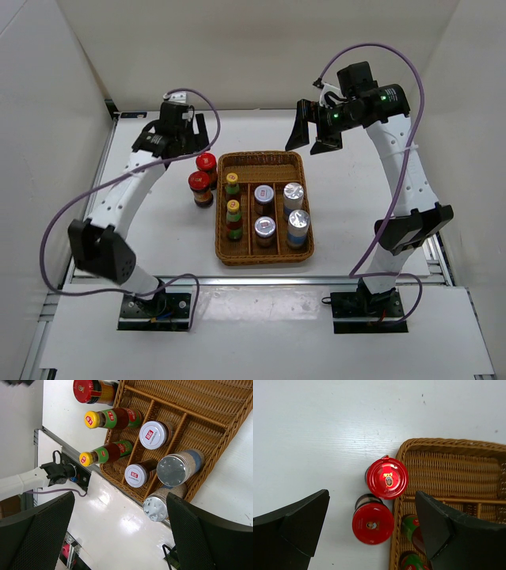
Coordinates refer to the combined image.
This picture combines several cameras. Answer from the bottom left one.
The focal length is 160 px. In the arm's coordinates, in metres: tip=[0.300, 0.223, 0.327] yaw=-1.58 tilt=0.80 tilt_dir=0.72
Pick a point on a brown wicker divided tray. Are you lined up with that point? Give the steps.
Brown wicker divided tray: pixel (221, 404)
Going straight down, the gripper lands at: (174, 463)
Offset right in the picture ≈ 0.043 m
Offset up in the picture ≈ 0.109 m
Picture right, in the arm's axes = (cos(yaw), sin(yaw)) = (cos(-1.58), sin(-1.58)) = (-0.009, -1.000)
Picture up, in the arm's axes = (-sin(yaw), cos(yaw)) = (1.000, -0.009)
Move = offset right × picture right + offset up × picture up = 0.043 × (-0.009, -1.000) + 0.109 × (1.000, -0.009) = (0.109, -0.044) m
New position = tip + move = (0.300, 0.223) + (0.109, -0.044) = (0.409, 0.179) m
Length of the move = √(0.109² + (-0.044)²) = 0.118 m
Lined up (within 0.02 m)? 0.118 ≥ 0.02, so no
